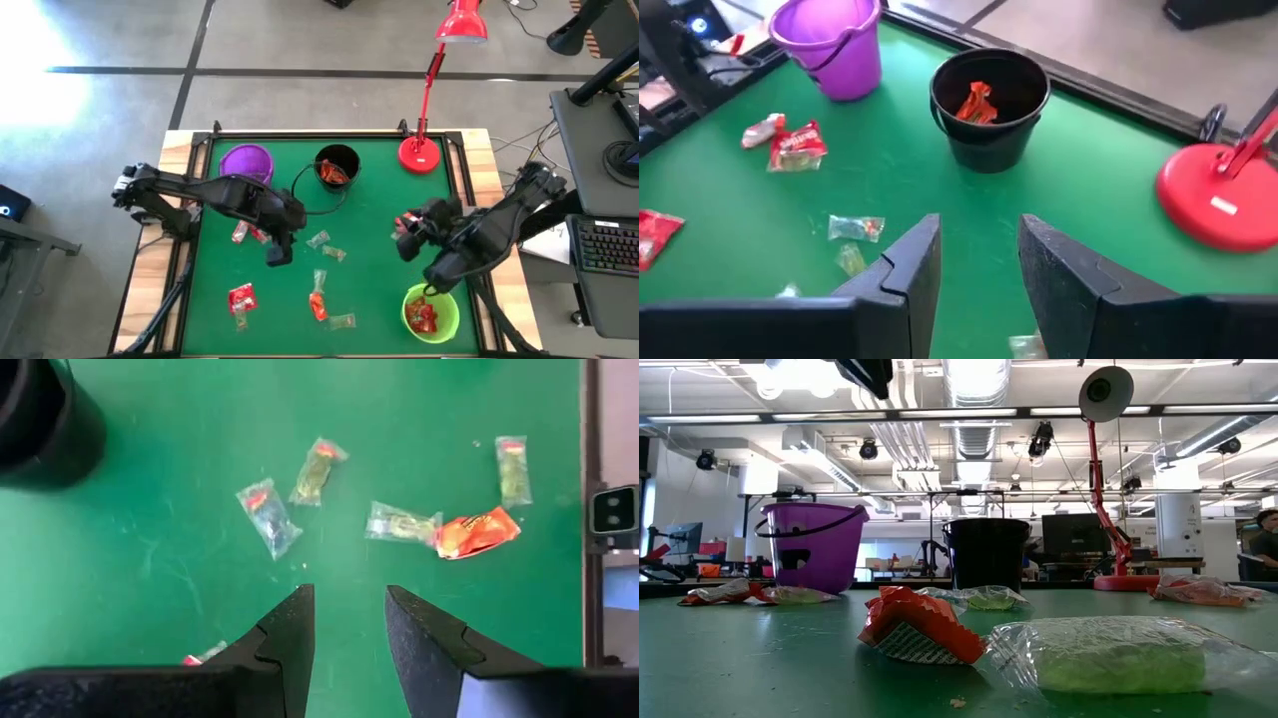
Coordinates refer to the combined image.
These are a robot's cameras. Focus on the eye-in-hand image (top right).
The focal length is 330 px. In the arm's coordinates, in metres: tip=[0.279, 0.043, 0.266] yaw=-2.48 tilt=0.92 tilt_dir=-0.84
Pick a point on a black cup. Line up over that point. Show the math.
Black cup: at (990, 105)
Spot straight below the gripper: (991, 333)
Offset right in the picture ≈ 0.016 m
Offset up in the picture ≈ 0.313 m
Picture right, in the arm's axes = (cos(yaw), sin(yaw)) = (cos(-2.48), sin(-2.48)) = (-0.789, -0.614)
Picture up, in the arm's axes = (-sin(yaw), cos(yaw)) = (0.614, -0.789)
Move = offset right × picture right + offset up × picture up = 0.016 × (-0.789, -0.614) + 0.313 × (0.614, -0.789) = (0.180, -0.257) m
New position = tip + move = (0.279, 0.043) + (0.180, -0.257) = (0.459, -0.214) m
Distance to move = √(0.180² + (-0.257)²) = 0.314 m
Lined up already (within 0.02 m)? 0.314 ≥ 0.02, so no
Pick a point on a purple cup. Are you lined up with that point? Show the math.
Purple cup: at (829, 45)
Spot straight below the gripper: (991, 333)
Offset right in the picture ≈ -0.199 m
Offset up in the picture ≈ 0.342 m
Picture right, in the arm's axes = (cos(yaw), sin(yaw)) = (cos(-2.48), sin(-2.48)) = (-0.789, -0.614)
Picture up, in the arm's axes = (-sin(yaw), cos(yaw)) = (0.614, -0.789)
Move = offset right × picture right + offset up × picture up = -0.199 × (-0.789, -0.614) + 0.342 × (0.614, -0.789) = (0.367, -0.148) m
New position = tip + move = (0.279, 0.043) + (0.367, -0.148) = (0.646, -0.105) m
Distance to move = √(0.367² + (-0.148)²) = 0.396 m
Lined up (within 0.02 m)? 0.396 ≥ 0.02, so no
